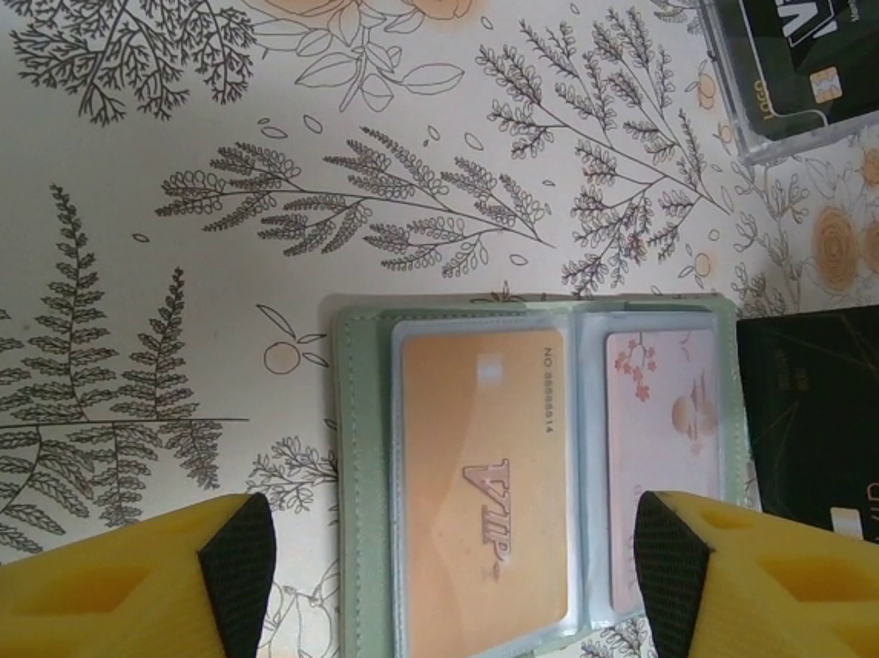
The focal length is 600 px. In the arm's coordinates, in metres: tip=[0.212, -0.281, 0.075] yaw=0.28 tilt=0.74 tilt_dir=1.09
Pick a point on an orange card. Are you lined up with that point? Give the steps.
Orange card: at (483, 493)
Spot straight below the gripper: (316, 455)
Gap right in the picture: about 0.045 m
Gap up in the picture: about -0.014 m
Picture right, in the arm's axes = (cos(yaw), sin(yaw)) = (cos(0.28), sin(0.28)) = (0.961, 0.276)
Picture up, in the arm's axes = (-sin(yaw), cos(yaw)) = (-0.276, 0.961)
Move = gap right * picture right + gap up * picture up = 0.045 * (0.961, 0.276) + (-0.014) * (-0.276, 0.961) = (0.047, -0.001) m
Target = tip + move = (0.212, -0.281) + (0.047, -0.001) = (0.259, -0.282) m
Distance to move = sqrt(0.047^2 + (-0.001)^2) = 0.047 m
Lined up (within 0.02 m)? 0.047 >= 0.02, so no
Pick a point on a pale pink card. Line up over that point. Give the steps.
Pale pink card: at (660, 462)
Spot straight below the gripper: (316, 455)
Gap right in the picture: about 0.114 m
Gap up in the picture: about -0.014 m
Picture right, in the arm's axes = (cos(yaw), sin(yaw)) = (cos(0.28), sin(0.28)) = (0.961, 0.276)
Picture up, in the arm's axes = (-sin(yaw), cos(yaw)) = (-0.276, 0.961)
Move = gap right * picture right + gap up * picture up = 0.114 * (0.961, 0.276) + (-0.014) * (-0.276, 0.961) = (0.113, 0.018) m
Target = tip + move = (0.212, -0.281) + (0.113, 0.018) = (0.325, -0.263) m
Distance to move = sqrt(0.113^2 + 0.018^2) = 0.114 m
Already lined up (within 0.02 m)? 0.114 >= 0.02, so no
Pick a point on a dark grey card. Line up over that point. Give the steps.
Dark grey card: at (829, 401)
Spot straight below the gripper: (316, 455)
Gap right in the picture: about 0.174 m
Gap up in the picture: about 0.004 m
Picture right, in the arm's axes = (cos(yaw), sin(yaw)) = (cos(0.28), sin(0.28)) = (0.961, 0.276)
Picture up, in the arm's axes = (-sin(yaw), cos(yaw)) = (-0.276, 0.961)
Move = gap right * picture right + gap up * picture up = 0.174 * (0.961, 0.276) + 0.004 * (-0.276, 0.961) = (0.166, 0.052) m
Target = tip + move = (0.212, -0.281) + (0.166, 0.052) = (0.378, -0.229) m
Distance to move = sqrt(0.166^2 + 0.052^2) = 0.174 m
Already lined up (within 0.02 m)? 0.174 >= 0.02, so no
